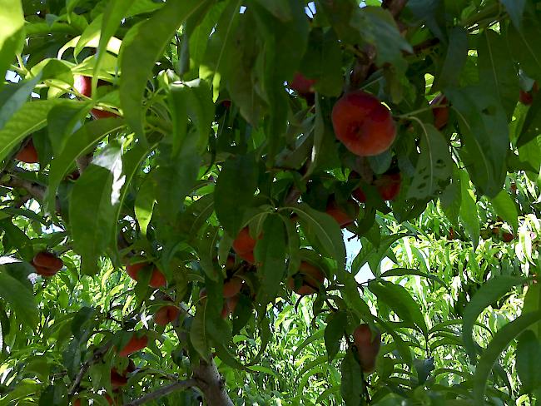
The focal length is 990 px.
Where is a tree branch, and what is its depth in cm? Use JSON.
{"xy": [87, 365], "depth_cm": 167.3}
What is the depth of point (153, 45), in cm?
80.3
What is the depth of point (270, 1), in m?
0.722
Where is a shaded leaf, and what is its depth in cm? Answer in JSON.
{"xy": [483, 303], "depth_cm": 98.2}
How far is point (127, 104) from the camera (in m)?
0.785
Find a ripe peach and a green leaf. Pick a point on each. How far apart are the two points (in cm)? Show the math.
Ripe peach: pixel (363, 124), depth ≈ 91.8 cm
Green leaf: pixel (96, 207), depth ≈ 88.9 cm
Difference in the image plane ≈ 25.4 cm
Depth difference = 91.8 − 88.9 = 2.9 cm
Distance = √(difference in the image plane² + depth difference²) = √(25.4² + 2.9²) = 25.6 cm
